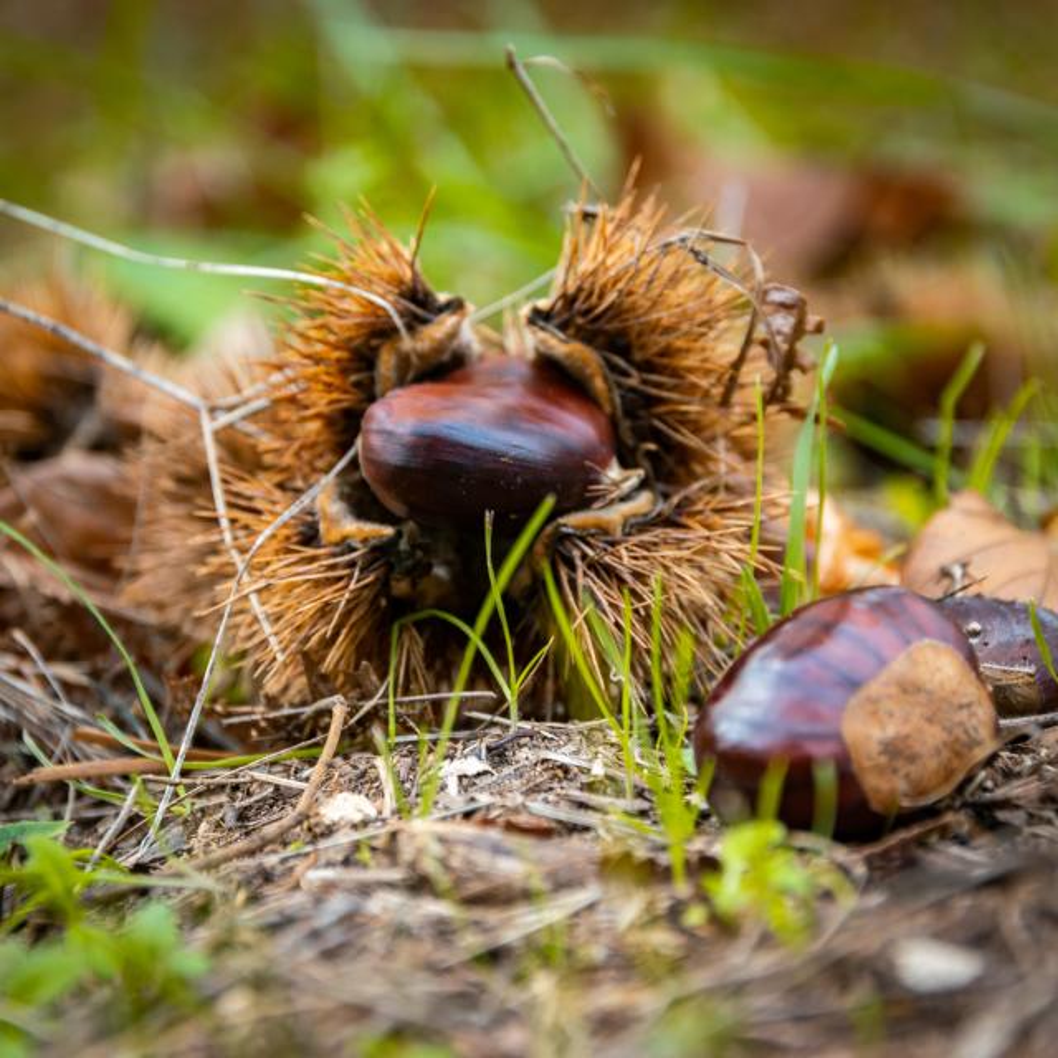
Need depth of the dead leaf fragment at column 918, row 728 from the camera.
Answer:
6.9 in
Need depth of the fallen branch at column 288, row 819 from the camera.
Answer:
7.5 in
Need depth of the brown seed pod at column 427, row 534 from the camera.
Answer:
8.6 in
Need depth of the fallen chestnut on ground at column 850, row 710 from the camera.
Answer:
6.9 in
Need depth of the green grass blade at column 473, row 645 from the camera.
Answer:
7.5 in
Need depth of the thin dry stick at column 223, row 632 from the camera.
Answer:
8.4 in
